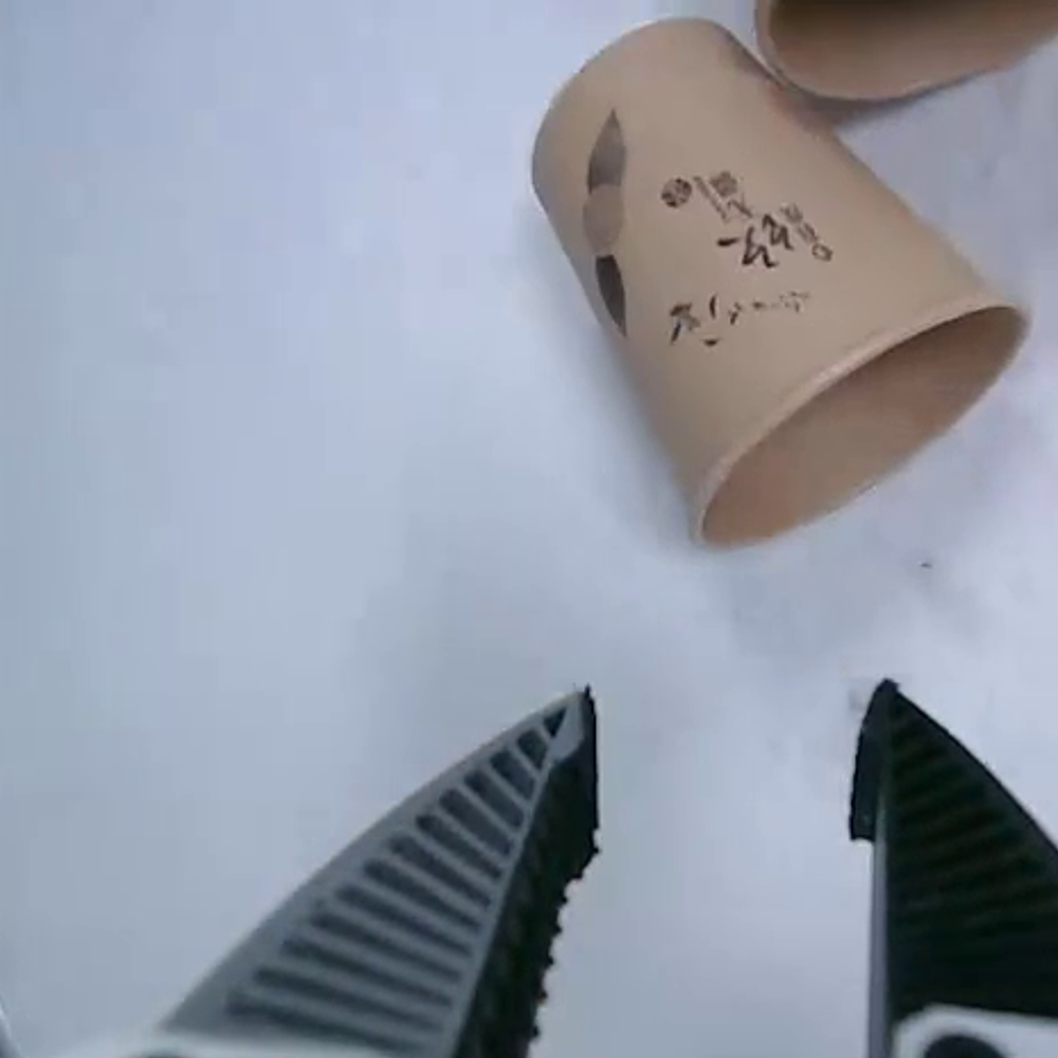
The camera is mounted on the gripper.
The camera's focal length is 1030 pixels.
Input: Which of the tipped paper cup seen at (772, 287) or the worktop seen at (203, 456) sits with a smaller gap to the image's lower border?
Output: the worktop
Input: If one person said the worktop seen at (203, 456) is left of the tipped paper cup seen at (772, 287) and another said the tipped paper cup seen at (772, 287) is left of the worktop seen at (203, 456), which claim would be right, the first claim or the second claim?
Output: the first claim
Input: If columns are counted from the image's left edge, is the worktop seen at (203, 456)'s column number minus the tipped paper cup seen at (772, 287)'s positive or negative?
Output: negative
